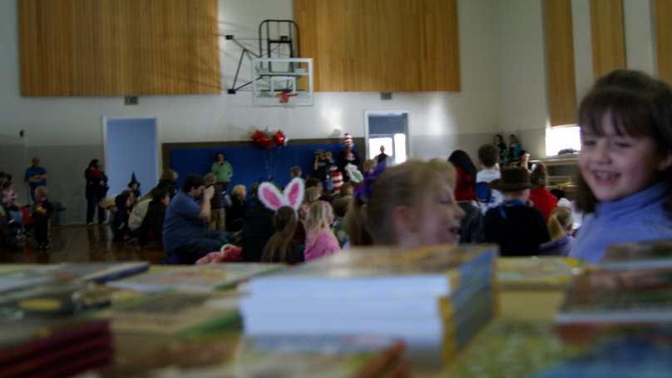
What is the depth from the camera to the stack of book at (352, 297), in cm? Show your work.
Edge pixels: (239, 304), (495, 304)
Actual size parallel to the image plane ≈ 27.7 cm
Size in pixels = 495 - 239 = 256 px
Focal length ≈ 720 px
Distance from the camera = focal length · actual size / size in pixels = 720 · 27.7 / 256 = 77.9 cm
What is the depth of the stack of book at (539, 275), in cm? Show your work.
Edge pixels: (496, 268), (582, 268)
Actual size parallel to the image plane ≈ 16.8 cm
Size in pixels = 582 - 496 = 86 px
Distance from the camera = focal length · actual size / size in pixels = 720 · 16.8 / 86 = 140.7 cm
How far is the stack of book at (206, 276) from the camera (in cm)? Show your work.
Edge pixels: (108, 285), (283, 266)
Actual size parallel to the image plane ≈ 35.0 cm
Size in pixels = √((283 - 108)² + (285 - 266)²) = 176 px
Distance from the camera = focal length · actual size / size in pixels = 720 · 35.0 / 176 = 143.2 cm
